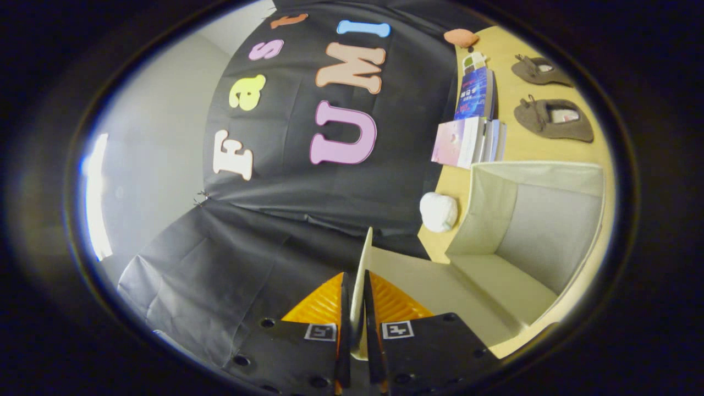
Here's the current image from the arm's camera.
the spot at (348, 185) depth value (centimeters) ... 86.4
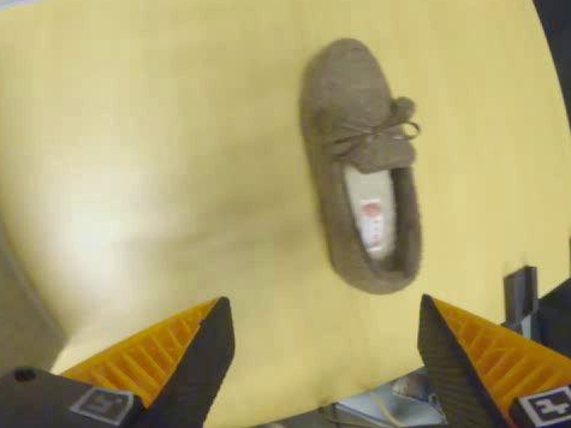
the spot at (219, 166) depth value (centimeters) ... 32.1
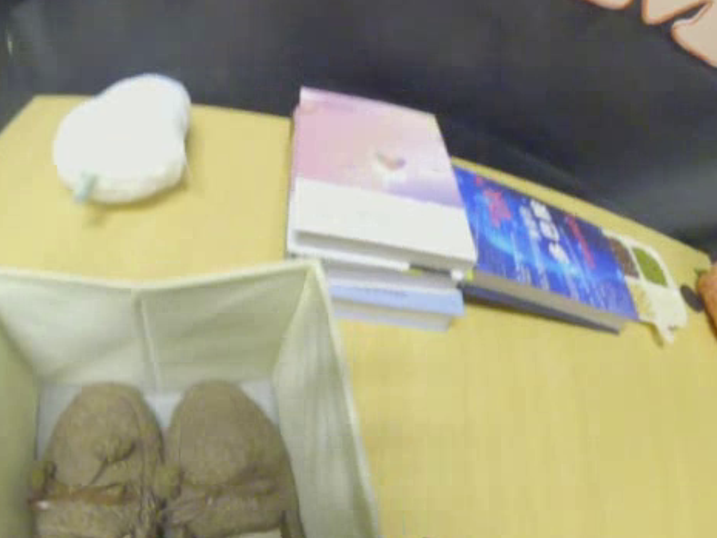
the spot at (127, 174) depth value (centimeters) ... 44.1
